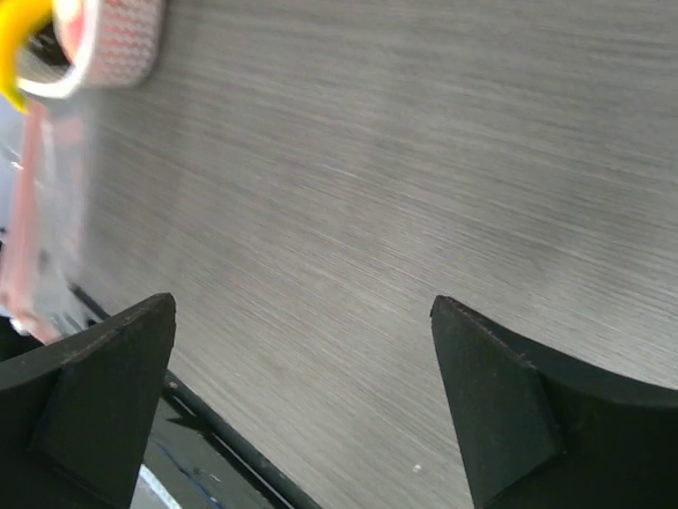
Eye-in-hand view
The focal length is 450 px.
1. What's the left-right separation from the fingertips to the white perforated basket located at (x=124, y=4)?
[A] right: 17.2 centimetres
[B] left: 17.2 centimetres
B
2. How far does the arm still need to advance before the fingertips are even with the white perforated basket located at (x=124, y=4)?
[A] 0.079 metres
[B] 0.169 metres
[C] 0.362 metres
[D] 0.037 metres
C
